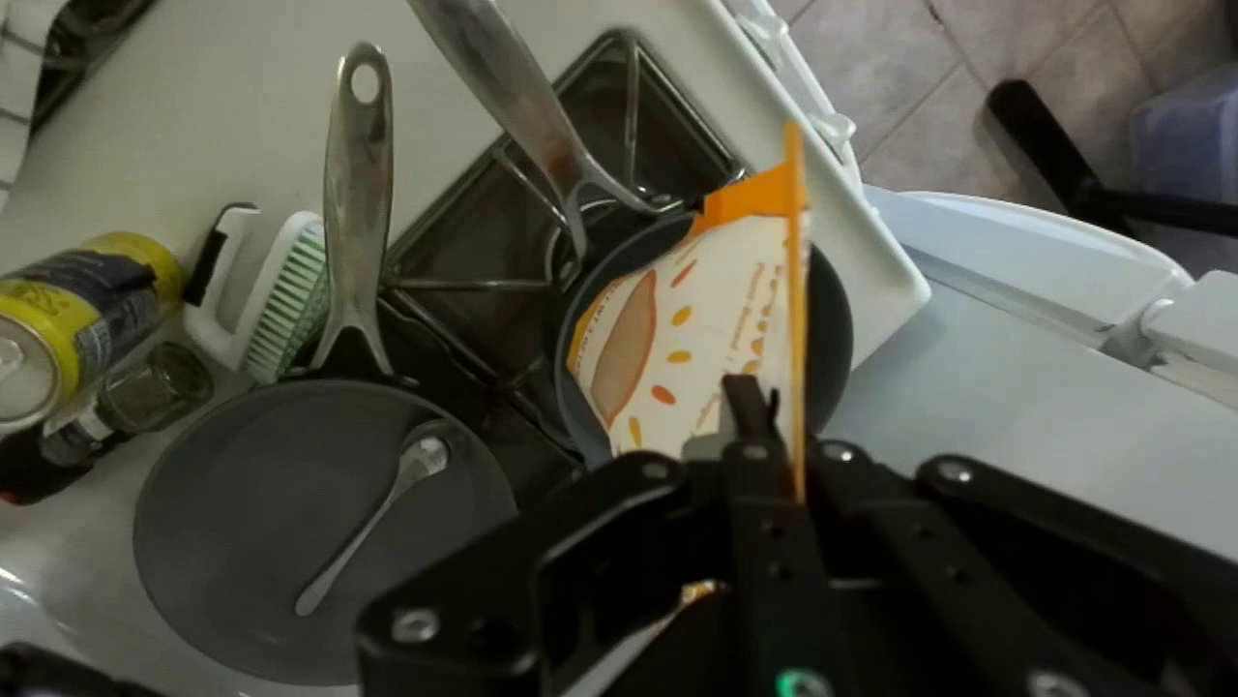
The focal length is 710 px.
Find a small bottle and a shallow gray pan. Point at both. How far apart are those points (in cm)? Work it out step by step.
Small bottle: at (155, 386), depth: about 39.7 cm
Shallow gray pan: at (251, 485), depth: about 41.9 cm
Offset across the image: about 7.3 cm
Depth offset = 41.9 - 39.7 = 2.2 cm
Straight-line distance = sqrt(offset across the image^2 + depth offset^2) = sqrt(7.3^2 + 2.2^2) = 7.6 cm
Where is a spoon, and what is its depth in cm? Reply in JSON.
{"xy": [373, 523], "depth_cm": 43.8}
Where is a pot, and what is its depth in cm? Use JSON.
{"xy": [829, 320], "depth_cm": 38.1}
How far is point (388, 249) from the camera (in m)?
0.435
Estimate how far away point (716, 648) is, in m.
0.084
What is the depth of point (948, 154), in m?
1.557
